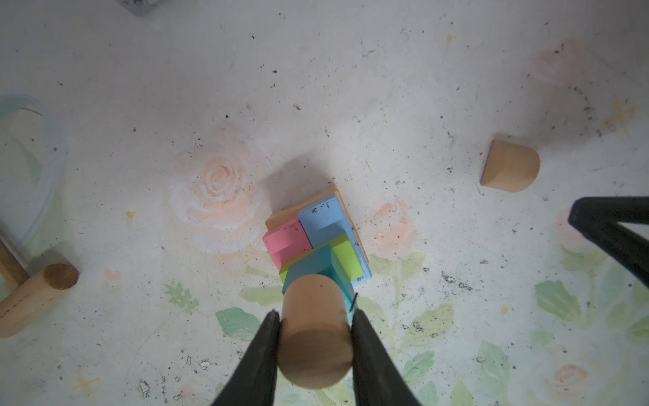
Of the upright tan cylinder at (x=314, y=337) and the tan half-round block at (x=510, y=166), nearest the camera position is the upright tan cylinder.
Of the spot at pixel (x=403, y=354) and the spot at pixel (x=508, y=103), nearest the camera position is the spot at pixel (x=508, y=103).
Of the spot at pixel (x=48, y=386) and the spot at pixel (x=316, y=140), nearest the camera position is the spot at pixel (x=316, y=140).
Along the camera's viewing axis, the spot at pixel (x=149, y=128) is 19.0 cm out.
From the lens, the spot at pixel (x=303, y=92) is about 18.3 cm away.
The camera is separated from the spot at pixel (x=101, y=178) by 19.7 cm.
